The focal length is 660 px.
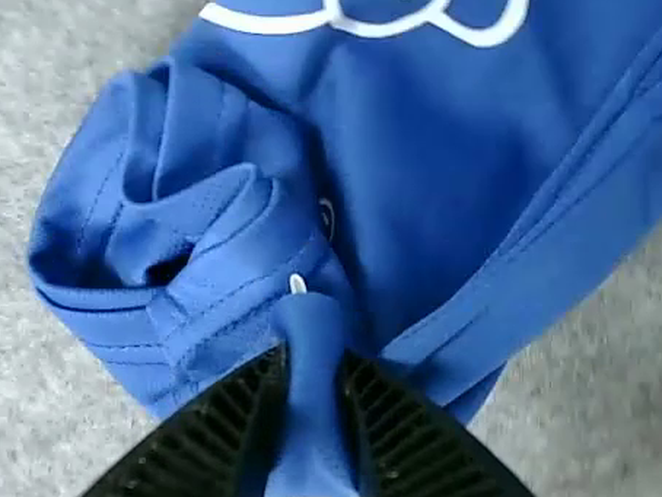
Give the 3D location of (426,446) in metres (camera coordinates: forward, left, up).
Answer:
(0.101, -0.015, -0.030)

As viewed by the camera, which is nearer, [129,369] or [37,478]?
[129,369]

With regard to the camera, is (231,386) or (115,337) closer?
(231,386)

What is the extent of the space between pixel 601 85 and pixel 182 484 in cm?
12.5

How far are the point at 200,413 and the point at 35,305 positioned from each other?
0.344 ft

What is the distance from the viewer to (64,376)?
0.199 metres

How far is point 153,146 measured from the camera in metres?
0.146

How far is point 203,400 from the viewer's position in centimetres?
11.1

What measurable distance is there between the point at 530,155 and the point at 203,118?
77 mm

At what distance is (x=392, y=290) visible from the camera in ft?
0.518

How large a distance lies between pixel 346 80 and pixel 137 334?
7.5 centimetres

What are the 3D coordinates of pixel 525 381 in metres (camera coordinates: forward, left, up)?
(0.192, -0.057, -0.039)

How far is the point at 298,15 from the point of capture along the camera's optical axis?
14.9cm

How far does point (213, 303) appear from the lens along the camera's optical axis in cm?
14.4

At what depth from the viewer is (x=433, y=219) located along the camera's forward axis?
0.158 meters

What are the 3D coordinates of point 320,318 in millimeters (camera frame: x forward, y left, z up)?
(134, 2, -14)

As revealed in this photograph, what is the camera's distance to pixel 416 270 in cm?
15.9

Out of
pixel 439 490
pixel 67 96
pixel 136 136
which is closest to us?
pixel 439 490

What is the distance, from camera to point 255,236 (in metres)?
0.138

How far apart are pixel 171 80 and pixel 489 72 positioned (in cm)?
7.2

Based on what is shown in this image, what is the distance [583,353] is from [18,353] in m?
0.165

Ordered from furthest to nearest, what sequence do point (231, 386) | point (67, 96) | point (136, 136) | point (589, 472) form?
1. point (589, 472)
2. point (67, 96)
3. point (136, 136)
4. point (231, 386)

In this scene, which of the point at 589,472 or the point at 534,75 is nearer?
the point at 534,75
